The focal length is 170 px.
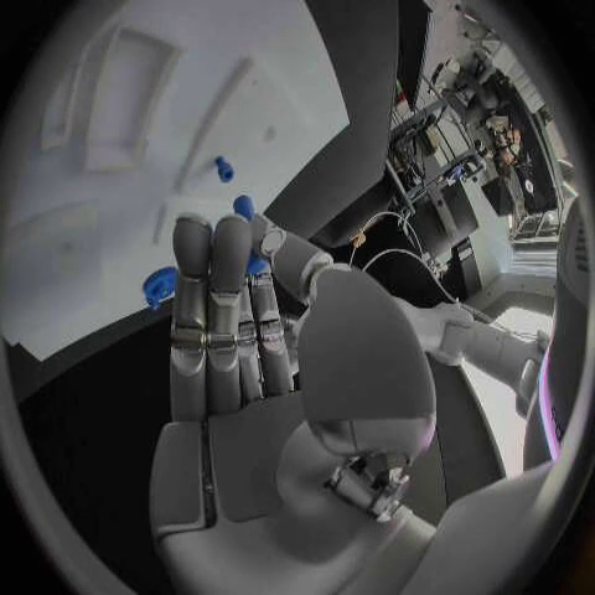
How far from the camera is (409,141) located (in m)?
0.752

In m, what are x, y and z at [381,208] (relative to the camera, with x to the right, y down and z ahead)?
(0.702, -0.555, 1.134)

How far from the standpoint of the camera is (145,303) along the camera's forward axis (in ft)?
0.729

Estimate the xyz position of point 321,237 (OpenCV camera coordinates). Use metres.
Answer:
(0.233, -0.377, 1.276)

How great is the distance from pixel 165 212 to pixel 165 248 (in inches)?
2.16

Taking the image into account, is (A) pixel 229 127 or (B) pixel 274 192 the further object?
(B) pixel 274 192

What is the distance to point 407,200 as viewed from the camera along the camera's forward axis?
0.799m

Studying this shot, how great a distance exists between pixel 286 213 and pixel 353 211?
1055 millimetres

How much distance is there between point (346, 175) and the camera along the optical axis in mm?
322

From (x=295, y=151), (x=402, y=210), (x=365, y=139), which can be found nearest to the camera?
(x=295, y=151)

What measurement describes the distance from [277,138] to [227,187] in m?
0.068

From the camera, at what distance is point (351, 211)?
118.3 centimetres

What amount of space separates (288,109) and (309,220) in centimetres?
35.4

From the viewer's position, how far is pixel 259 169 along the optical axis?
0.167 meters

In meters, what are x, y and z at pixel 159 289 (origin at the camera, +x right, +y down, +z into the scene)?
(-0.201, -0.008, 0.202)

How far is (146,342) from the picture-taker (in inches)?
19.45

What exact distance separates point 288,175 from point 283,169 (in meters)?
0.022

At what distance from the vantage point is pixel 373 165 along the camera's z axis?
343 millimetres

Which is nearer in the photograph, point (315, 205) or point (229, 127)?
point (229, 127)

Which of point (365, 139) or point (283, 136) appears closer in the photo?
point (283, 136)

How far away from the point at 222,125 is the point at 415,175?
6.239 feet

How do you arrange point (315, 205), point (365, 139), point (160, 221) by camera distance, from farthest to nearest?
point (315, 205), point (365, 139), point (160, 221)

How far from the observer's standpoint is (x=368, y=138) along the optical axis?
0.743ft
